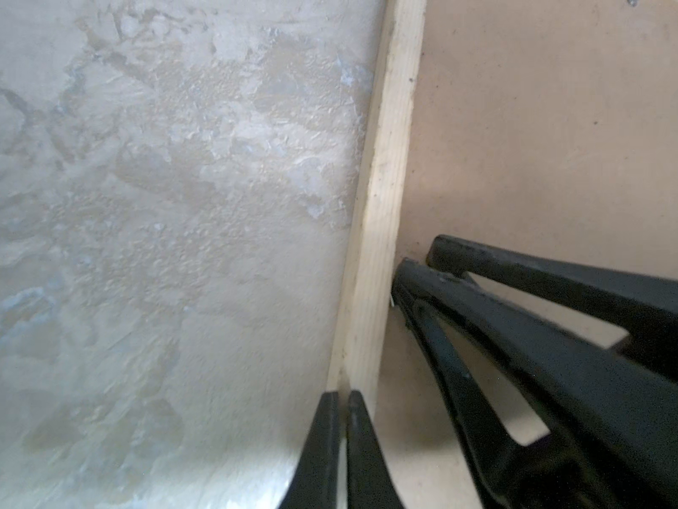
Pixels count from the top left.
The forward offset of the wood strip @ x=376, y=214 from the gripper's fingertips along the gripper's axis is 3.8 cm.
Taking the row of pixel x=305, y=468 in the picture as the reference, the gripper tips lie above it.
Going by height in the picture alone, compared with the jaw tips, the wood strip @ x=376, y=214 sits higher.
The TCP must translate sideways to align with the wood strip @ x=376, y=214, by 1.4 cm to the right.
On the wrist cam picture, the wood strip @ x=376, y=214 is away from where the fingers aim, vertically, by 5.0 cm up.
